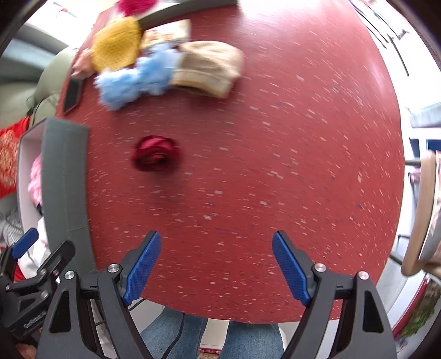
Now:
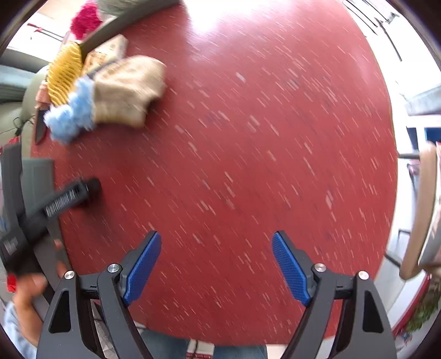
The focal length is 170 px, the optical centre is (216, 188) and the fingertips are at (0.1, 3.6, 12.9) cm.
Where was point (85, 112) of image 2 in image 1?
[155, 78]
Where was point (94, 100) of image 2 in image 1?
[181, 66]
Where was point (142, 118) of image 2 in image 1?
[226, 92]
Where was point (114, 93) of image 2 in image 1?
[206, 64]
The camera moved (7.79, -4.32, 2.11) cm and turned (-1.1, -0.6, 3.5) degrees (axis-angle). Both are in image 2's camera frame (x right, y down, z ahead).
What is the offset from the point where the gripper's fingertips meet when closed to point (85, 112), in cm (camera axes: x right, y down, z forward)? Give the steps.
Same point in image 1: (155, 78)
Lens distortion: too large to triangulate
Depth by eye ≈ 14.3 cm
Right of the camera ≈ -15.7 cm
Down from the camera ≈ -9.0 cm
Offset = (right, down, depth) − fingertips = (-15.7, -9.0, 14.3) − (0.1, 3.6, 12.9) = (-15.8, -12.6, 1.4) cm
If I closed now, would that point be between the fingertips? no
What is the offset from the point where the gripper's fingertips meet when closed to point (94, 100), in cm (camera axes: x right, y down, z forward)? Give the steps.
Same point in image 1: (181, 66)
Lens distortion: too large to triangulate
Depth by eye ≈ 11.7 cm
Right of the camera ≈ -11.8 cm
Down from the camera ≈ -8.5 cm
Offset = (right, down, depth) − fingertips = (-11.8, -8.5, 11.7) − (0.1, 3.6, 12.9) = (-11.9, -12.1, -1.2) cm
If I closed now, would that point be between the fingertips? no
